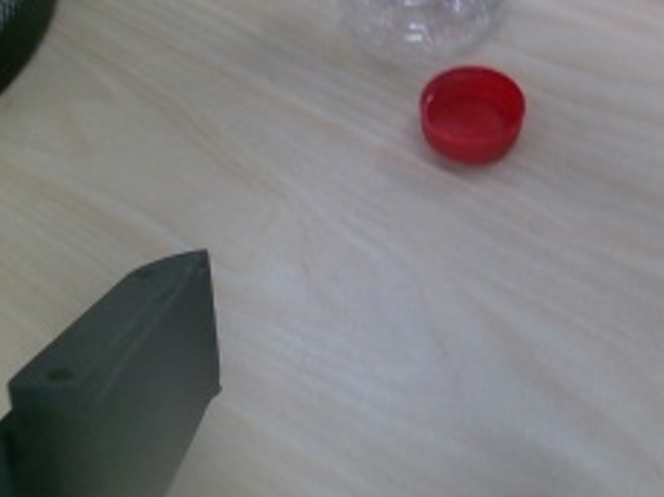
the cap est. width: 1.3 inches.
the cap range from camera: 8.1 inches.
